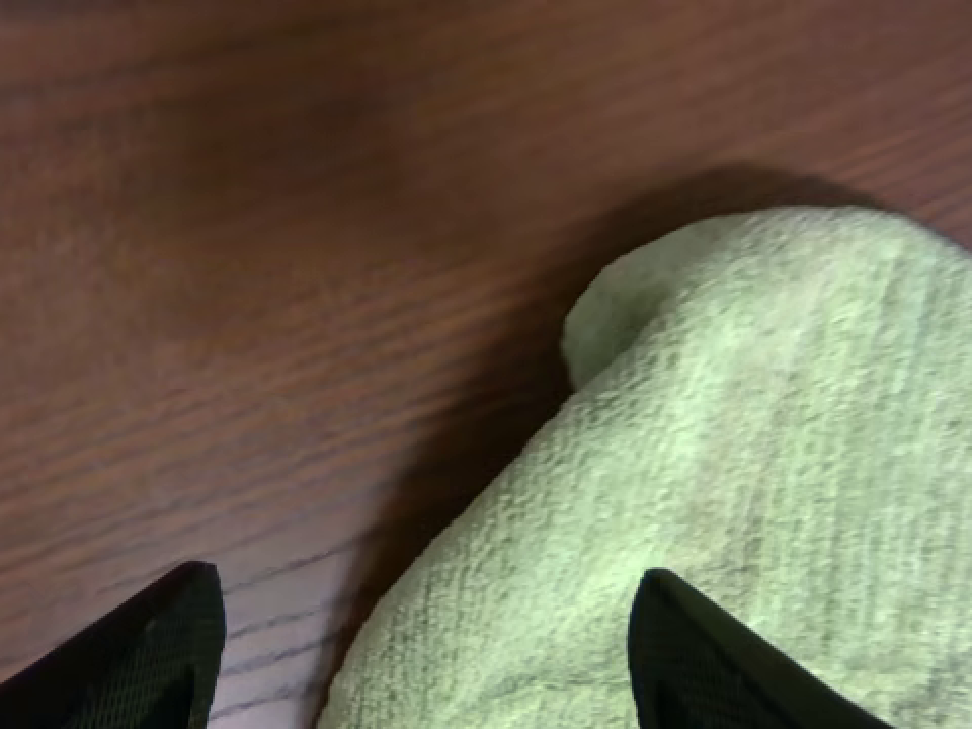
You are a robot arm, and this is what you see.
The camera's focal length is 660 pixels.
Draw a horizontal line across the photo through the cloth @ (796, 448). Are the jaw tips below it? yes
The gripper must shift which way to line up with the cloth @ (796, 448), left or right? right
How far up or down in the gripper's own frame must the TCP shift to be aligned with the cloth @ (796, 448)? down by 1.5 in
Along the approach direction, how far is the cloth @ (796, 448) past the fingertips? 3.9 in
